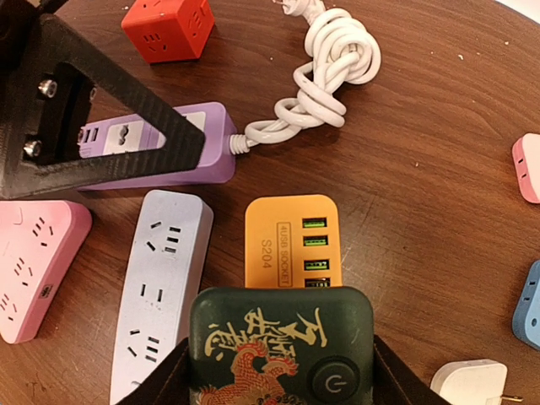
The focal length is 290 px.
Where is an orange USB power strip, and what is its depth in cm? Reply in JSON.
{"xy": [293, 248], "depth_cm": 14.2}
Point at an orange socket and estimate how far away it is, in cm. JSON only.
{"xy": [167, 29], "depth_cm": 20.0}
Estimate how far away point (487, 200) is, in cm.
17.3
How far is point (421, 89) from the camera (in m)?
0.204
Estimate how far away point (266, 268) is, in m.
0.140
